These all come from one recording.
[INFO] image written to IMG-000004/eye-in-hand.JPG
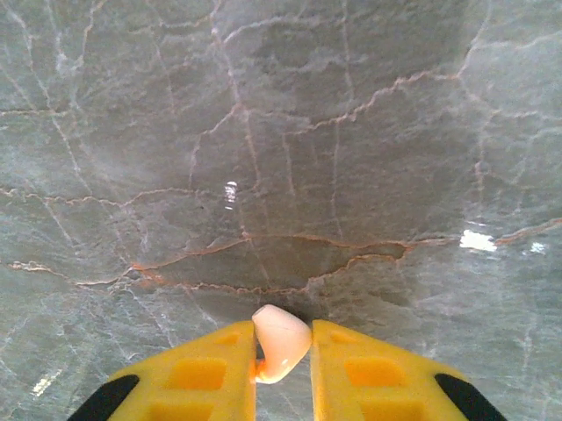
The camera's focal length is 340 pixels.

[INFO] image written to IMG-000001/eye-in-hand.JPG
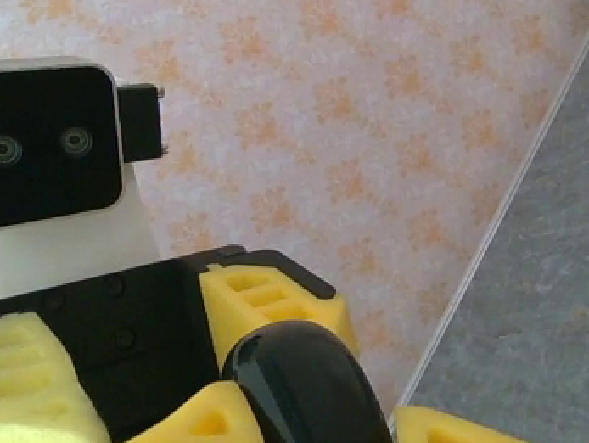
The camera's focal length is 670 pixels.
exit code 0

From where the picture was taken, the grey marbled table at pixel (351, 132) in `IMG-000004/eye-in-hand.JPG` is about 67 millimetres away.
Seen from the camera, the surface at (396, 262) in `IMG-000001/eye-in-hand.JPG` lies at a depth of 811 millimetres.
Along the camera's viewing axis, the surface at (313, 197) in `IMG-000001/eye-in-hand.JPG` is 769 millimetres out.
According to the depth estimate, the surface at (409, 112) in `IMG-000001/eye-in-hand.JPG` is 790 millimetres from the camera.
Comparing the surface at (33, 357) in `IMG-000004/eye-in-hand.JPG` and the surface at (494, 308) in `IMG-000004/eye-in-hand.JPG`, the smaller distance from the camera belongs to the surface at (494, 308) in `IMG-000004/eye-in-hand.JPG`.
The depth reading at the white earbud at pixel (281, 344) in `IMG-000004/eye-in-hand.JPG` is 87 millimetres.
